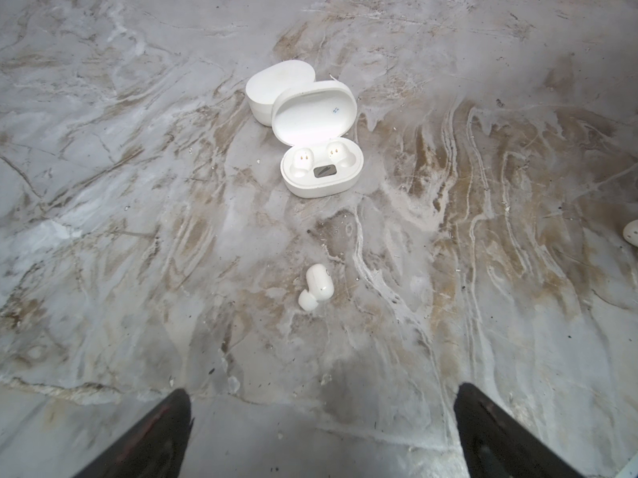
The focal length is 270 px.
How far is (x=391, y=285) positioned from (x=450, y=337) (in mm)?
44

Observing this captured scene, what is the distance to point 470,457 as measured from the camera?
0.082m

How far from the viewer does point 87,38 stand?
0.996ft

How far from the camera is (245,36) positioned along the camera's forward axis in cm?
29.4

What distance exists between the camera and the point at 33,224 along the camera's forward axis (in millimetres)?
202

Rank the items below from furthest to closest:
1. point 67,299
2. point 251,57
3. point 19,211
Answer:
point 251,57, point 19,211, point 67,299

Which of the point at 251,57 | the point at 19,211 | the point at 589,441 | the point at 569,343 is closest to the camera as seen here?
the point at 589,441

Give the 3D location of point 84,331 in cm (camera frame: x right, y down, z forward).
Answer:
(-14.6, 5.4, 16.5)

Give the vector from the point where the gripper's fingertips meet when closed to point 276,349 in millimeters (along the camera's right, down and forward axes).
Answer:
(-25, 6, 65)

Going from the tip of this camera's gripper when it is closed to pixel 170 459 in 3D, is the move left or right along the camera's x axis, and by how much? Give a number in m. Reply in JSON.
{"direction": "left", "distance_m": 0.046}

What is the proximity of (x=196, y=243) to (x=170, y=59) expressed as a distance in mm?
206

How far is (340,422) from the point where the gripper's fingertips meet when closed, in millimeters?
61

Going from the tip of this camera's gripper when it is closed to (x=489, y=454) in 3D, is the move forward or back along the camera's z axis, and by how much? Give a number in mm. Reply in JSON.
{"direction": "back", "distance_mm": 18}

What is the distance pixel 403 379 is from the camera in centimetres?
14.6

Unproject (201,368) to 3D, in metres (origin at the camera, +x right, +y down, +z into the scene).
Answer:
(-0.068, 0.071, 0.153)

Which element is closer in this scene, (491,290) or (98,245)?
(491,290)

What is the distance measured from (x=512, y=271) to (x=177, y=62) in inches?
13.51

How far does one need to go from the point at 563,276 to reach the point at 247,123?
0.256 meters

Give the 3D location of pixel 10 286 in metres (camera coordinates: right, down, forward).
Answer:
(-0.207, 0.030, 0.181)

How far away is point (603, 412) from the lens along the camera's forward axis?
5.33 inches

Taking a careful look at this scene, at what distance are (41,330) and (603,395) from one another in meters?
0.330

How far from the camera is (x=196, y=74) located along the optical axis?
0.886 feet

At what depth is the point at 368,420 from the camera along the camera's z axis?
13.9 cm

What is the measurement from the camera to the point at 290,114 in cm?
18.9

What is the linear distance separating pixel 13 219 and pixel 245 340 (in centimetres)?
20.4

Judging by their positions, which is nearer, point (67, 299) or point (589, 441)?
point (589, 441)

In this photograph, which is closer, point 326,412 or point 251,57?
point 326,412
